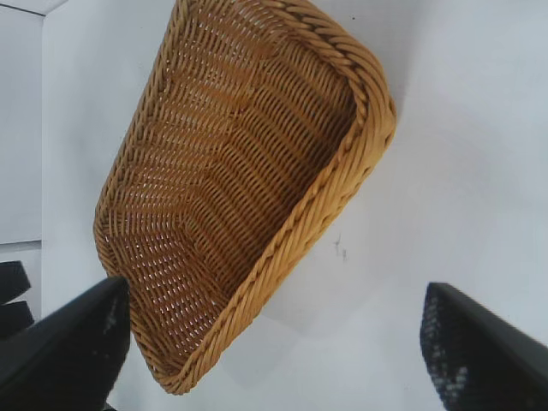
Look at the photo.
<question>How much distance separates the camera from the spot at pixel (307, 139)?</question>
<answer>About 33.0 centimetres</answer>
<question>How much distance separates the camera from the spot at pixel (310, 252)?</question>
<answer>About 33.3 centimetres</answer>
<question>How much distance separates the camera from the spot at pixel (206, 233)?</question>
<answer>About 39.7 centimetres</answer>
